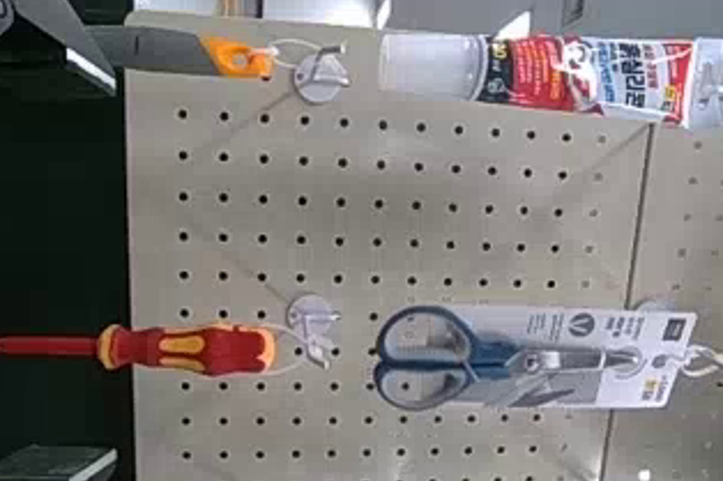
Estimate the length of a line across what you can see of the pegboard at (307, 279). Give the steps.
True size ≈ 39.3 cm
Endpoints: (132, 279), (627, 279)
Size in the image = 627 - 132 = 495 px
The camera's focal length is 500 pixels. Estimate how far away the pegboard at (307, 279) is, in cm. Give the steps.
Distance = focal length × true size / size in the image = 500 × 39.3 / 495 = 39.7 cm
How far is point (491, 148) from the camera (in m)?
0.381
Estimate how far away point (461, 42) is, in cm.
27.7
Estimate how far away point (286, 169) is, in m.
0.368
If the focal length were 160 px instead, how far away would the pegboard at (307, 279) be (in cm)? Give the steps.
Distance = focal length × true size / size in the image = 160 × 39.3 / 495 = 12.7 cm
